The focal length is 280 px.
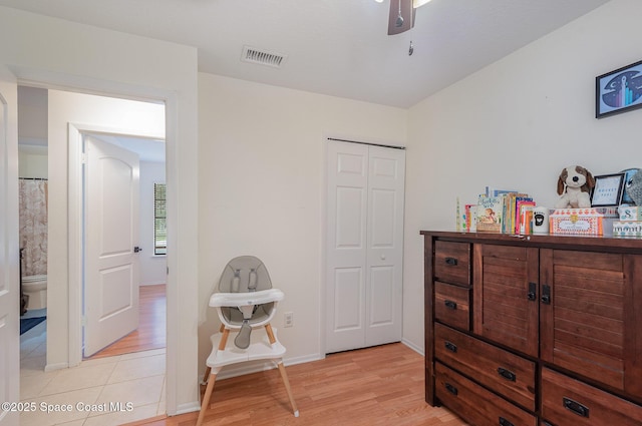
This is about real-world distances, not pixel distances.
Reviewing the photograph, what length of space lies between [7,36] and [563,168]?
3.37 meters

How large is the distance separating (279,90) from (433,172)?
5.44ft

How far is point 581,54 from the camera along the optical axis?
1659mm

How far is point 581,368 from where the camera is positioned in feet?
4.13

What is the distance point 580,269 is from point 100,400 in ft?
10.1

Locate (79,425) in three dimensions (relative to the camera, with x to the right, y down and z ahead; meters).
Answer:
(-1.54, 1.36, 1.80)

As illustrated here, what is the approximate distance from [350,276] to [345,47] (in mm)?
2012

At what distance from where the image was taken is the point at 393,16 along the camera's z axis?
1136 mm

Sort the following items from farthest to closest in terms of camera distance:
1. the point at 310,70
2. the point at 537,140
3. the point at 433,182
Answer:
the point at 433,182 → the point at 310,70 → the point at 537,140

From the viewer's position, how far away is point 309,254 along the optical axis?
2.70 metres

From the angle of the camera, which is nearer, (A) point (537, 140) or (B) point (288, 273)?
(A) point (537, 140)

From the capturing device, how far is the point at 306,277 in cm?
268

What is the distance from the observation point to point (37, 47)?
1674 mm

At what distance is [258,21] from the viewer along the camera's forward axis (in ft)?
5.67

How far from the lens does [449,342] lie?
6.19ft

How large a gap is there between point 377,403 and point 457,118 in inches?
94.5

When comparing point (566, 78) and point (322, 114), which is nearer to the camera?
point (566, 78)

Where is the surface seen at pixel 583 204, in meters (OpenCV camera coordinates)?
(1.42, -0.04, 1.53)

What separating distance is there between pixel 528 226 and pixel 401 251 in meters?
1.48

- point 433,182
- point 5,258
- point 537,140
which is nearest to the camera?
point 5,258

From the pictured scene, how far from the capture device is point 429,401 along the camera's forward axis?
2033 millimetres

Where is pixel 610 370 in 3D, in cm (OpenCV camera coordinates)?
(120, 65, 117)
